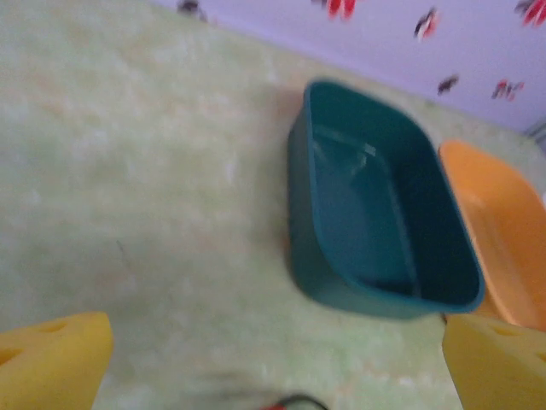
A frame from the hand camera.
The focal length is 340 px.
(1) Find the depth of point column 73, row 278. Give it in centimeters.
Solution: 21.2 cm
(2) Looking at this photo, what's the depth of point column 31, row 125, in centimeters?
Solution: 25.8 cm
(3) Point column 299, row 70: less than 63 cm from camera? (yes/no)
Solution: yes
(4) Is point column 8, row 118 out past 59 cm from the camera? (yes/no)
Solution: no
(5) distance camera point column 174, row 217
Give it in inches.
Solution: 10.5 in
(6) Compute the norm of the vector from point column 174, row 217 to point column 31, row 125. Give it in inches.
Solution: 5.2 in
